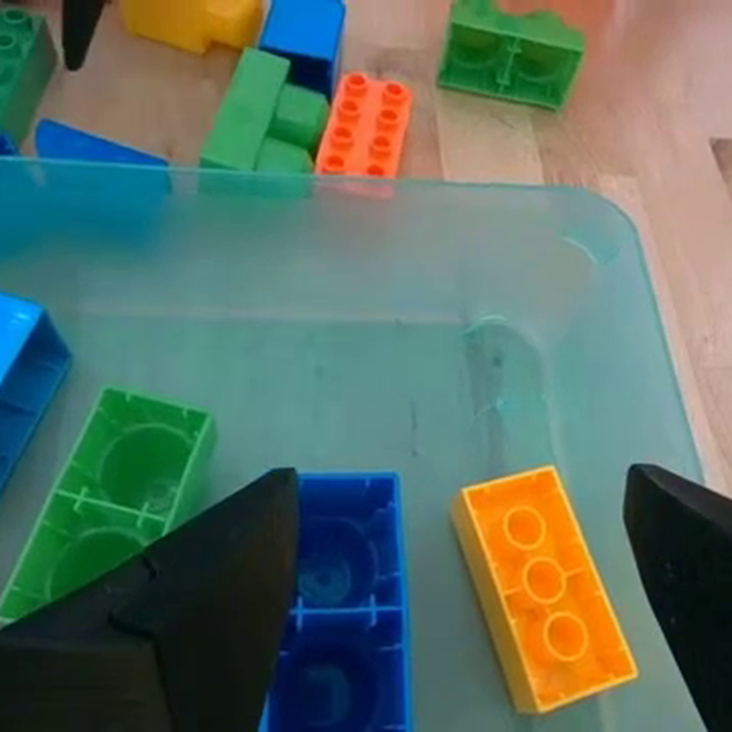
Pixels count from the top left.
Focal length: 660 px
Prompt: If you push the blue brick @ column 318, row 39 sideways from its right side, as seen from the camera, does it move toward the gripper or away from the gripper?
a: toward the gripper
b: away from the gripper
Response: b

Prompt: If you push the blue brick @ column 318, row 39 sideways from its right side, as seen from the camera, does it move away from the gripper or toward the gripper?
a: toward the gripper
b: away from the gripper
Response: b

